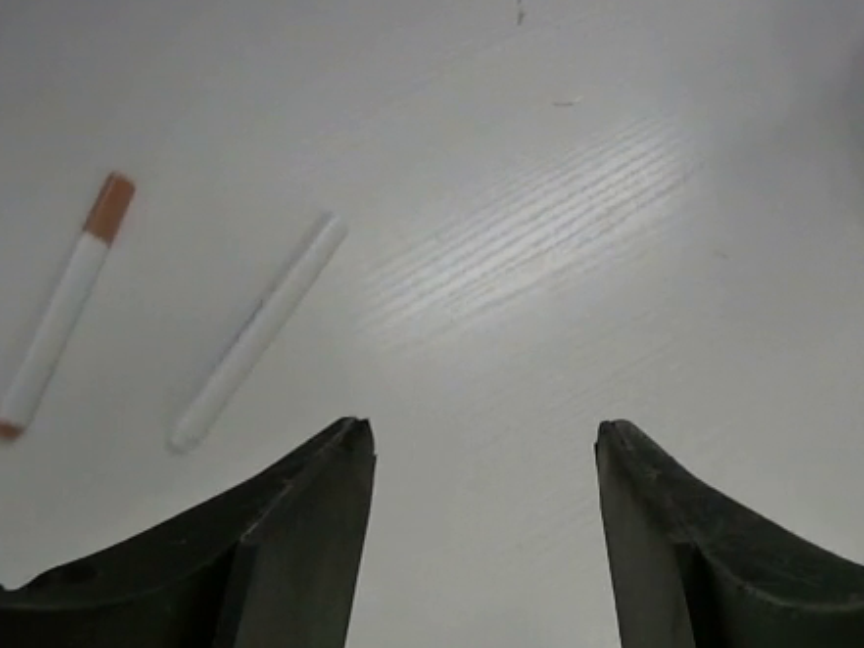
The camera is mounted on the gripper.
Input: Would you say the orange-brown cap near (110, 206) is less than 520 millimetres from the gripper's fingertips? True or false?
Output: True
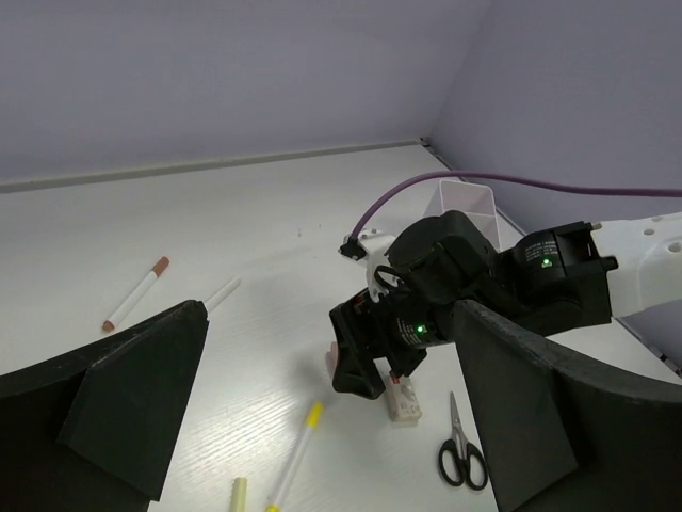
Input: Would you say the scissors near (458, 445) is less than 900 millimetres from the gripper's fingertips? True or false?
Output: True
